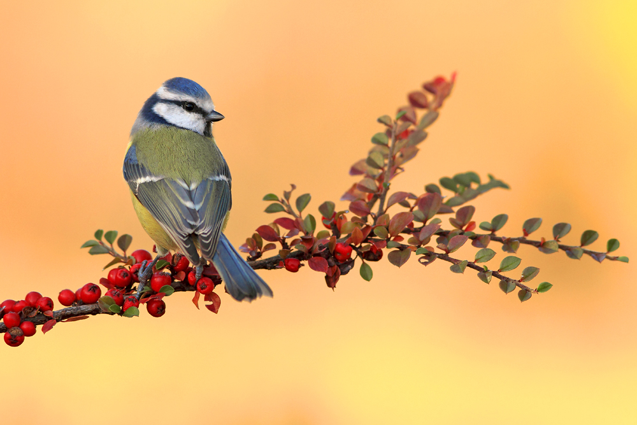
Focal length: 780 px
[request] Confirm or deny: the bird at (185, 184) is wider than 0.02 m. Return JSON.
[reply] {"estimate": true}
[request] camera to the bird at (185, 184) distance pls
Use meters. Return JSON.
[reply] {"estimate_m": 0.347}
